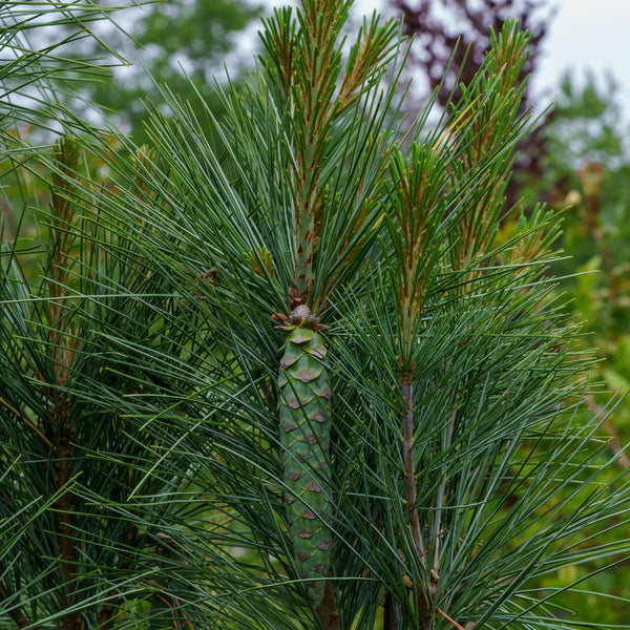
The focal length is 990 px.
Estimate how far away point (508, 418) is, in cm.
53.1
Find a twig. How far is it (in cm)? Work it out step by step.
Pixel: (411, 464)
Opposite edges: (404, 374), (425, 569)
Size in the image = sqrt((425 - 404)^2 + (569 - 374)^2) = 196 px
True size: about 9.8 cm
Distance = focal length * true size / size in the image = 990 * 9.8 / 196 = 49.5 cm
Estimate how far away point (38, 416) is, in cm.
59.2
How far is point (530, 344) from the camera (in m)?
0.545
